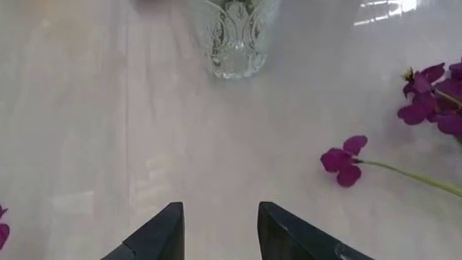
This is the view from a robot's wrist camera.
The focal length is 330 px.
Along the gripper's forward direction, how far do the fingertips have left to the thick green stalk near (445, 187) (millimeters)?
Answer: 85 mm.
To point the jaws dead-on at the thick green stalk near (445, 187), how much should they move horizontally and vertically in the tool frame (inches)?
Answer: Right by 5.8 in / down by 1.1 in.
